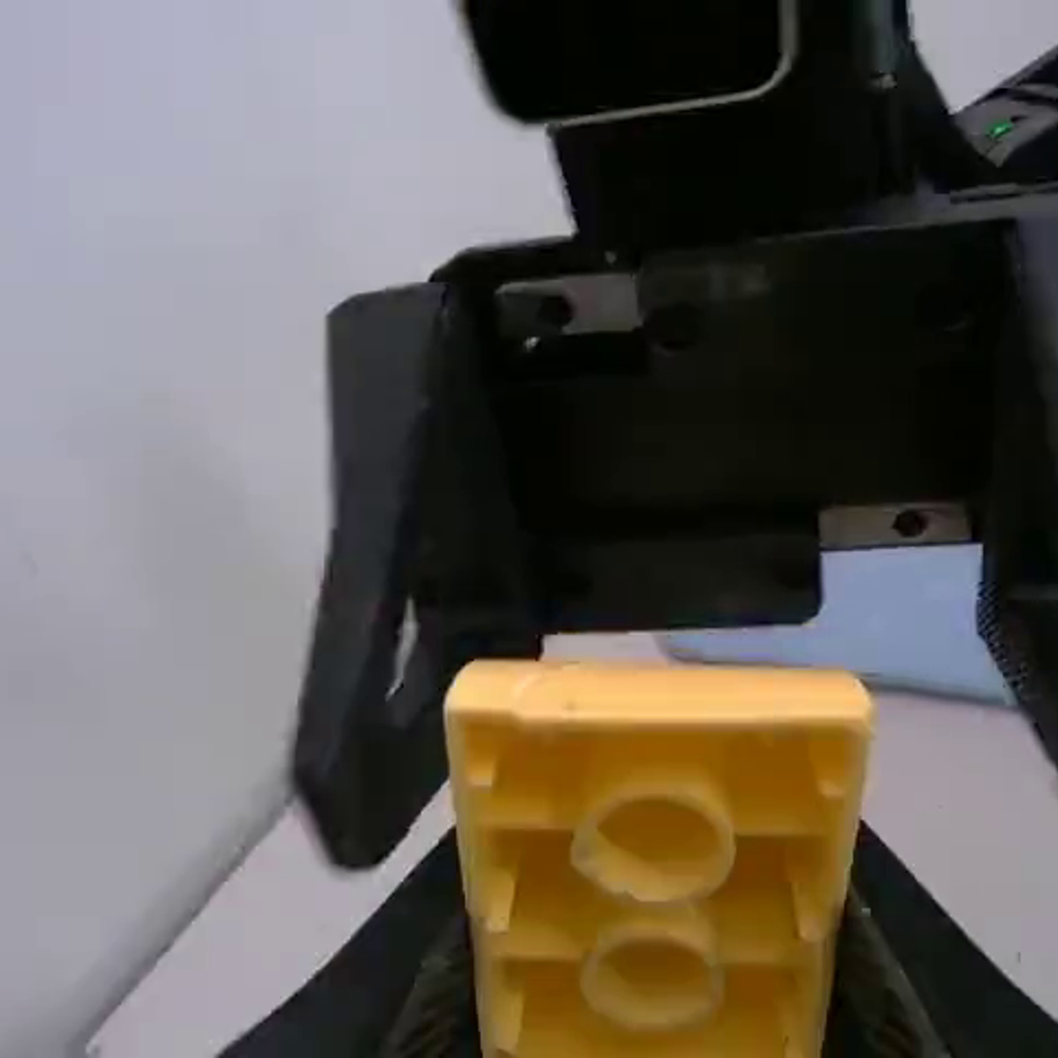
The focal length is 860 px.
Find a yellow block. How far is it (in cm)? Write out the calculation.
Location: (660, 816)
Edge pixels: (461, 859), (849, 859)
Span in pixels = 849 - 461 = 388 px
True span ≈ 3.1 cm
Distance = focal length * true span / span in pixels = 860 * 3.1 / 388 = 6.9 cm
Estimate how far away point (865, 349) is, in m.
0.128
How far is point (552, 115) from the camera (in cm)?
10.7
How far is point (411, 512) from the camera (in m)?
0.099
